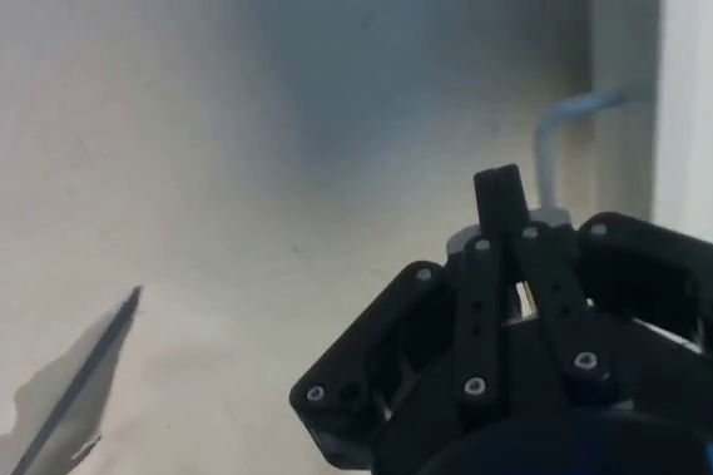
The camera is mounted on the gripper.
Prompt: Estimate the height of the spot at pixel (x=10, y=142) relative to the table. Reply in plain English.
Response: Relative to the table, the height of the spot at pixel (x=10, y=142) is 0.0 inches.

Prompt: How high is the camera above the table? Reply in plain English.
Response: The lens's height over the table is 16.3 inches.

